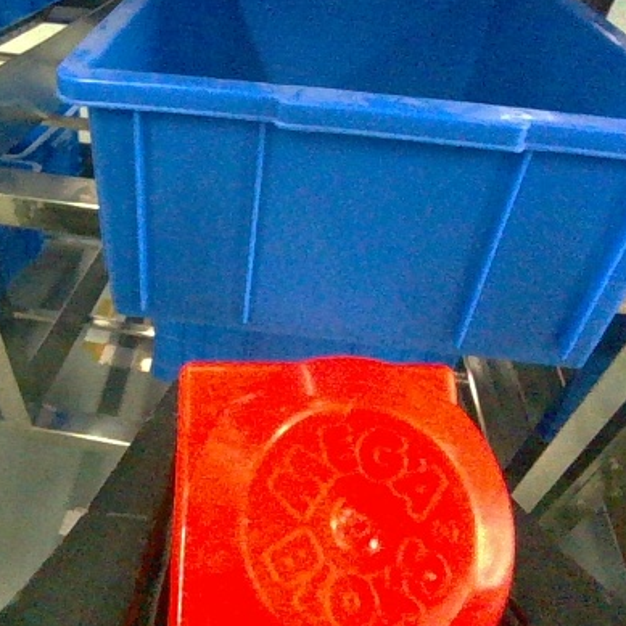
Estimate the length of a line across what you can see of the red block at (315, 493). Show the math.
Physical size ≈ 3.3 cm
Edge pixels: (176, 493), (507, 493)
Size in pixels = 507 − 176 = 331 px
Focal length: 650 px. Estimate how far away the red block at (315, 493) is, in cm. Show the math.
Depth = focal length × physical size ÷ size in pixels = 650 × 3.3 ÷ 331 = 6.5 cm
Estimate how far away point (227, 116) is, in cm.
32.7
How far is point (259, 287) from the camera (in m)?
0.401
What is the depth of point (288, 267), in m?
0.389
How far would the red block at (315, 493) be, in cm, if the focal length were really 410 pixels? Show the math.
Depth = focal length × physical size ÷ size in pixels = 410 × 3.3 ÷ 331 = 4.1 cm
